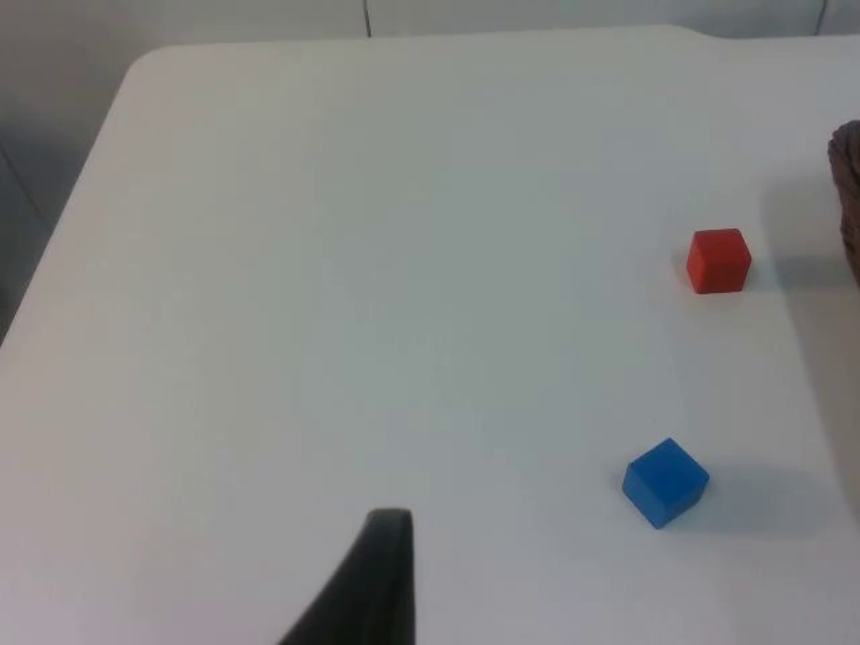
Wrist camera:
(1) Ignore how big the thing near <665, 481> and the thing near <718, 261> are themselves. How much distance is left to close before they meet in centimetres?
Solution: Approx. 13.2 cm
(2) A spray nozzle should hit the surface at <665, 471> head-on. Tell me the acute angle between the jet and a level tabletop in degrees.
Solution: Approx. 89°
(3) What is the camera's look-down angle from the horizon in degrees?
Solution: Approx. 49°
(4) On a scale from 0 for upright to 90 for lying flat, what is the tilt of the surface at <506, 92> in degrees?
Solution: Approx. 90°
